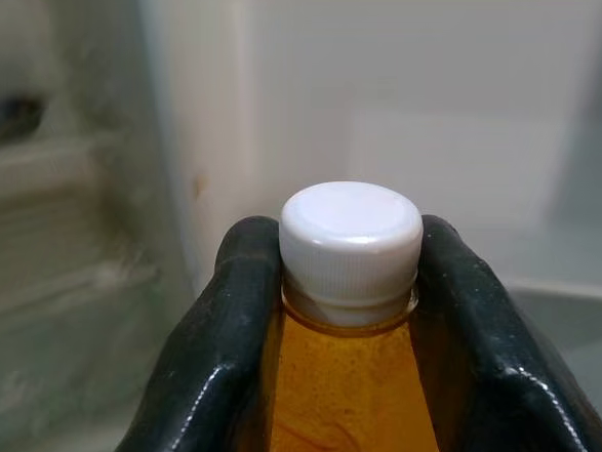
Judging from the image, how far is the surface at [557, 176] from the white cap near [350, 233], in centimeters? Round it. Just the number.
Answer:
24
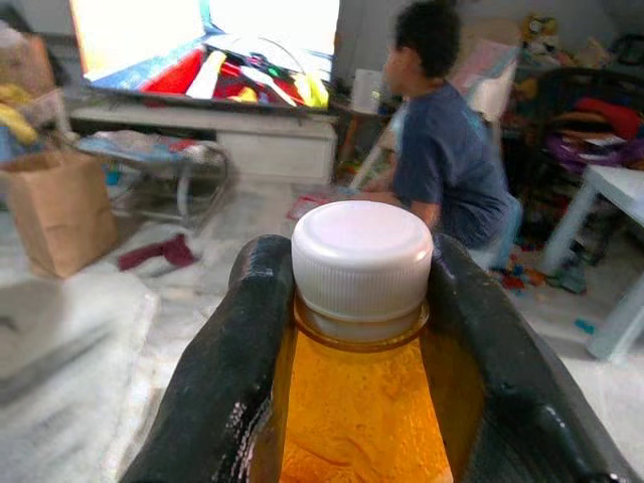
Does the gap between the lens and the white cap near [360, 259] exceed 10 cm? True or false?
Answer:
False.
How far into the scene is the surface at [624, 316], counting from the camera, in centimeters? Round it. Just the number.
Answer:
120
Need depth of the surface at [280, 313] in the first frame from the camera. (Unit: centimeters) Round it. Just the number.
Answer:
8
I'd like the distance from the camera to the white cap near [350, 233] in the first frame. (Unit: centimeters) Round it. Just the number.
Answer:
7
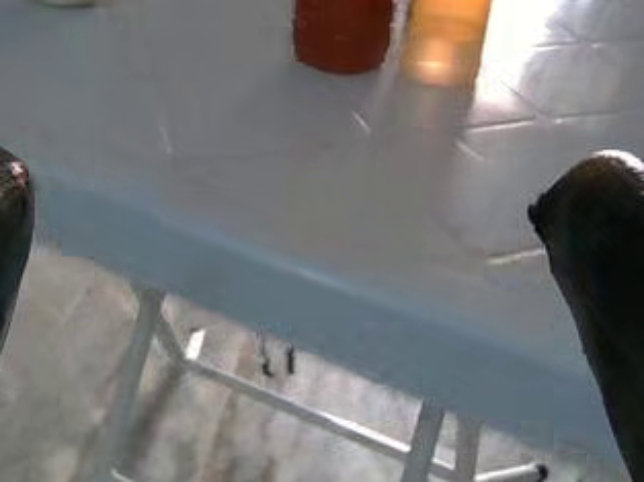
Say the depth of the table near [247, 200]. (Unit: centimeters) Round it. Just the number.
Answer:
36
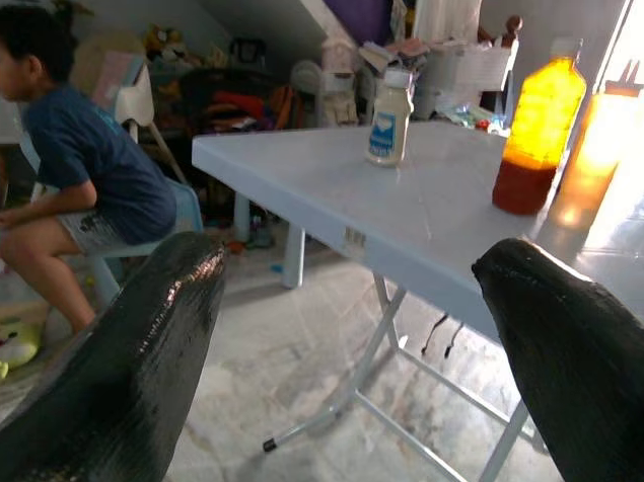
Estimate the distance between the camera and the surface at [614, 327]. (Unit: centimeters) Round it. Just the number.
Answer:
7
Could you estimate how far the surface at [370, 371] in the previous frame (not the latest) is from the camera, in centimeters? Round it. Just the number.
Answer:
32
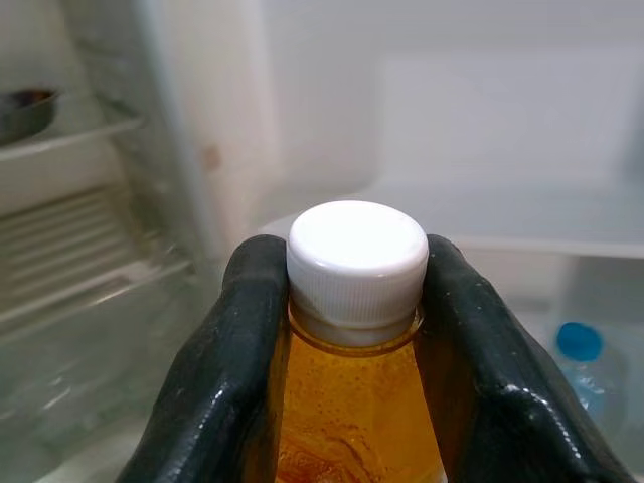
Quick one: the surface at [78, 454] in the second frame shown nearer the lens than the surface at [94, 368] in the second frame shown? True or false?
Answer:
True.
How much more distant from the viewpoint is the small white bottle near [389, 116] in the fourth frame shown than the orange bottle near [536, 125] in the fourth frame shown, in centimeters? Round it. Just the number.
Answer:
14
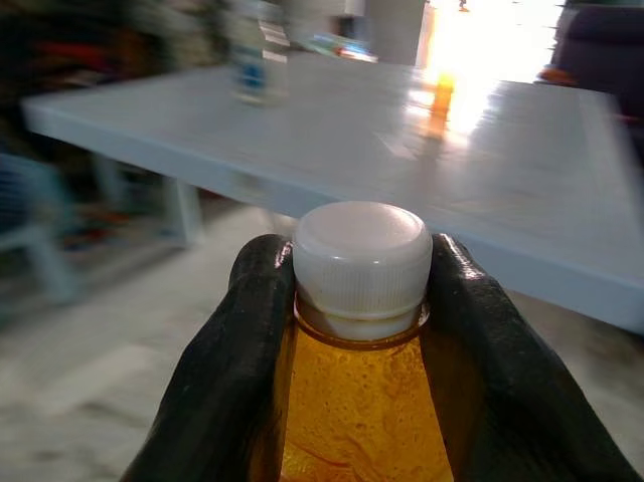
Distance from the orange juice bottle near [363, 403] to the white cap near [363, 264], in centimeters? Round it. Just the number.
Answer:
3
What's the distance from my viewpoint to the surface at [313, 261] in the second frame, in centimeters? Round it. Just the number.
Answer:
7
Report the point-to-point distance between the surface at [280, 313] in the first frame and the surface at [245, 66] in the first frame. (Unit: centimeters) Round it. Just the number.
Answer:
23
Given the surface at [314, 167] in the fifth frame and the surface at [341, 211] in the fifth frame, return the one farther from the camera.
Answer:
surface at [314, 167] in the fifth frame
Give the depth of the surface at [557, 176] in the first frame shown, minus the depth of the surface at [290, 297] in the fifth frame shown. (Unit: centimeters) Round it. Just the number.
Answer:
18
